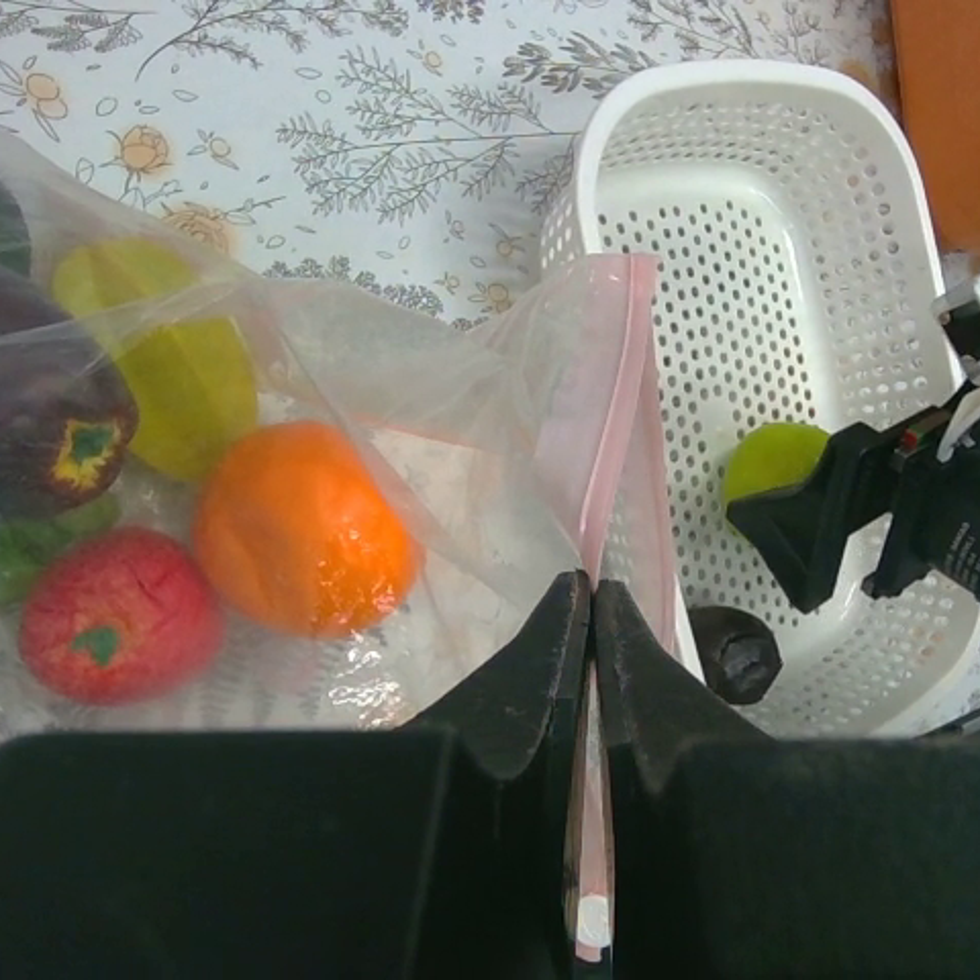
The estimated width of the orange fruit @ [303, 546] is 67 millimeters.
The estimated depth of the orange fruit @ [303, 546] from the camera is 278 millimeters.
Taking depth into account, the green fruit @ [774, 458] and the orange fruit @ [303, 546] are 266 millimeters apart.
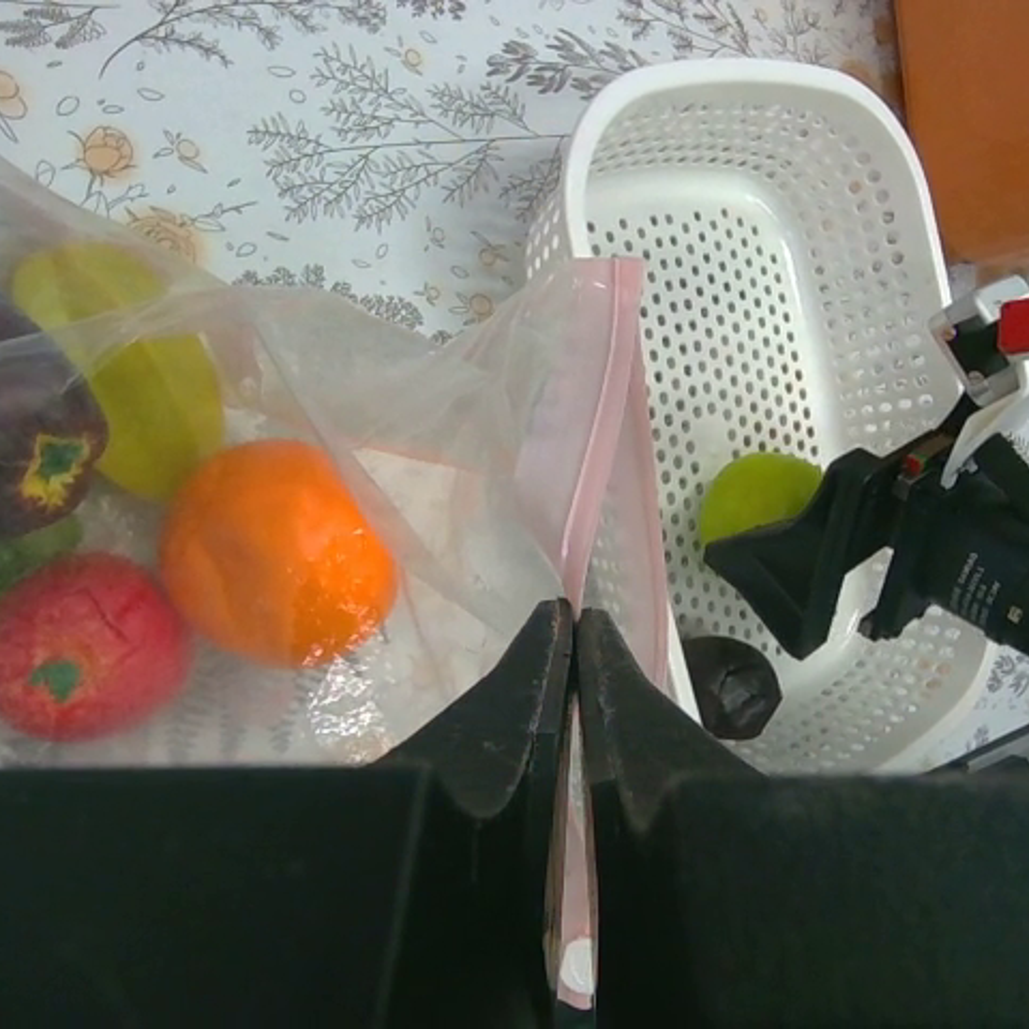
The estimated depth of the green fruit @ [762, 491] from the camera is 430 millimeters.
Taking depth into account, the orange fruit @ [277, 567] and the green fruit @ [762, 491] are 246 millimeters apart.
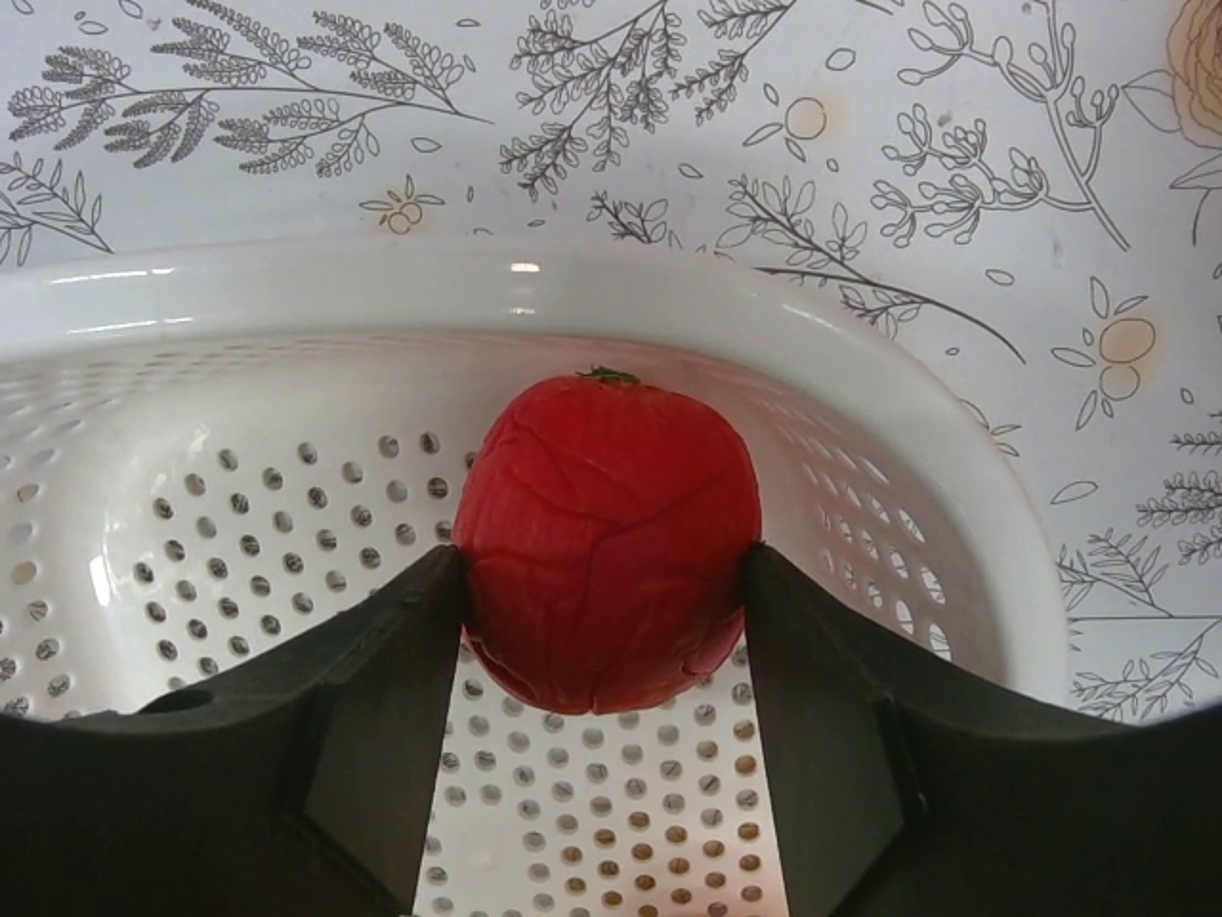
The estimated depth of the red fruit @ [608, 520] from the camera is 128 millimeters.
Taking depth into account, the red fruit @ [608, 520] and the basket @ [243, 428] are 111 millimeters apart.
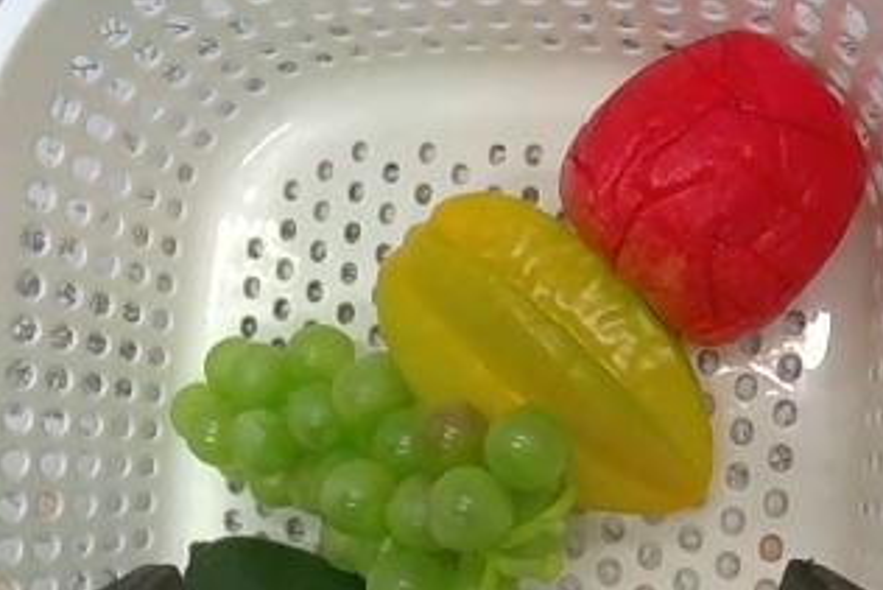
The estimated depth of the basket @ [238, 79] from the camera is 309 millimeters.
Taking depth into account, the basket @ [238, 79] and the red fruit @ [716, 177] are 151 millimeters apart.
